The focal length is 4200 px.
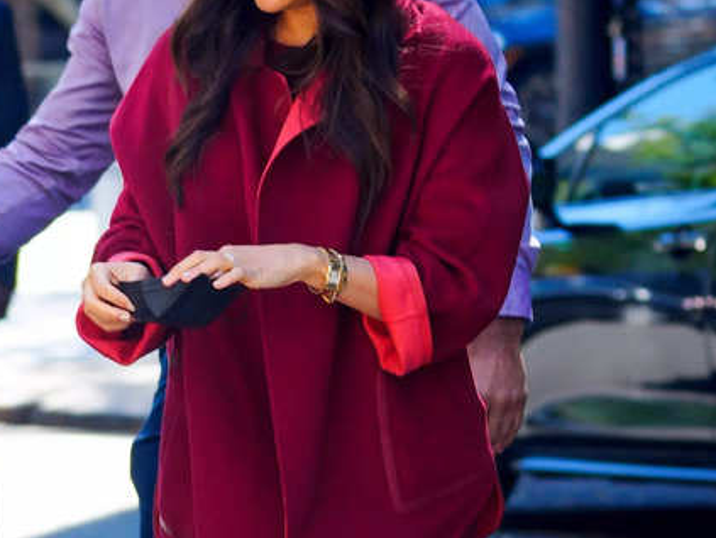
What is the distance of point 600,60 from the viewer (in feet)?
71.8

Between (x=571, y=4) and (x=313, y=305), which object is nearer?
(x=313, y=305)

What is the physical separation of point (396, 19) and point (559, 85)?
1683 centimetres

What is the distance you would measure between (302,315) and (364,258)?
14 cm

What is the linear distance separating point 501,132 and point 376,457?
0.45 meters

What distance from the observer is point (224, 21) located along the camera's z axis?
552cm

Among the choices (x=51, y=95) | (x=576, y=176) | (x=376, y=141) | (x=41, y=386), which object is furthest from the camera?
(x=41, y=386)

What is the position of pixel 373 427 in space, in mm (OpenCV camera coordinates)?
(19, 199, 5277)

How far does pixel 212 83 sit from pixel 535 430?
7.72 meters

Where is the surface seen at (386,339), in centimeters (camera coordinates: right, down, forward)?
(4, 9, 520)

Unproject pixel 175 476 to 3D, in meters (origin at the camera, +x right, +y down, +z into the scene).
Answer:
(-0.24, 0.27, 5.45)

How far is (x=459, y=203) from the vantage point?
5.24 m

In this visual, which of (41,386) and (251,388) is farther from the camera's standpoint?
(41,386)

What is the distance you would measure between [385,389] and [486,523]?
36 centimetres

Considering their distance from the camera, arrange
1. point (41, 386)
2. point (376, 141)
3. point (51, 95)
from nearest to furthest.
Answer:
point (376, 141) < point (51, 95) < point (41, 386)

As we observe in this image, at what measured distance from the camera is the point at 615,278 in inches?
500

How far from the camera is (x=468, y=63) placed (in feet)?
17.6

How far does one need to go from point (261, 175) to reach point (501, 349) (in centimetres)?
91

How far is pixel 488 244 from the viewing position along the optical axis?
5283 mm

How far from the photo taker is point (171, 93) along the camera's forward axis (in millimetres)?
5511

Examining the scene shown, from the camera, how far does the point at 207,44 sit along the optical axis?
216 inches

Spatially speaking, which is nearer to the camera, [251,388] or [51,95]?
[251,388]

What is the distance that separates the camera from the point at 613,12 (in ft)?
72.7
